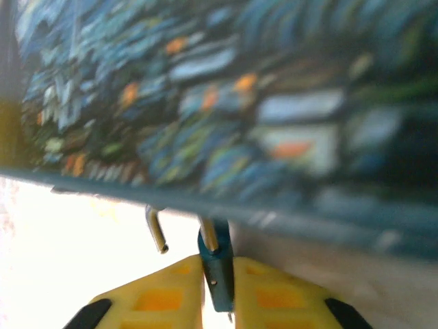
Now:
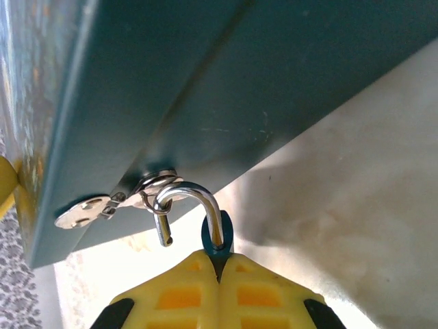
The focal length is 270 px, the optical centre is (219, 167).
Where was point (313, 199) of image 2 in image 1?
[362, 259]
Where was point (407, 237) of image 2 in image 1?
out of view
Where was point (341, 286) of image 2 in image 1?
out of view
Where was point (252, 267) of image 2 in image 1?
on the gripper
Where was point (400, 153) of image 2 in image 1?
out of view
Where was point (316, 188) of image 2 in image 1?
[371, 251]
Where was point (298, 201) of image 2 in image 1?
[342, 254]
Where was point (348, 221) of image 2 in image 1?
[397, 300]
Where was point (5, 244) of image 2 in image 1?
out of view
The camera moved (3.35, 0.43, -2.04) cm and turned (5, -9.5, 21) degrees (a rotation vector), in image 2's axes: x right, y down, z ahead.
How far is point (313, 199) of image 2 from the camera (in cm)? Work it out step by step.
In image 1: (362, 259)
Lens distortion: small
Without the rotation = (362, 259) rotated by (-5, 9.5, -21) degrees = (463, 223)
Shift in x = 463 - 313 = 150 px
Pixels from centre = 463 - 219 = 244 px
Depth = (focal length × move right - pixels from centre × move ahead) / shift = (270 × 3.35 - 244 × (-2.04)) / 150 = (904.5 - (-497.76)) / 150 = 1402.26 / 150 = 9.3 cm
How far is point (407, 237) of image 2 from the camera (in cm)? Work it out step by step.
In image 1: out of view, so can't triangulate
Depth ≈ 7.2 cm
